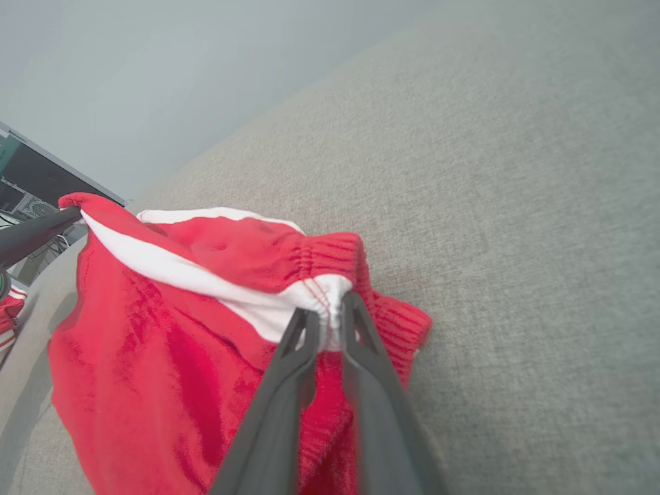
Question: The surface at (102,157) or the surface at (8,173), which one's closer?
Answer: The surface at (102,157).

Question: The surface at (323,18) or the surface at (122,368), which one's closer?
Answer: The surface at (122,368).

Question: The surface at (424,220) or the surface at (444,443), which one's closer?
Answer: The surface at (444,443).

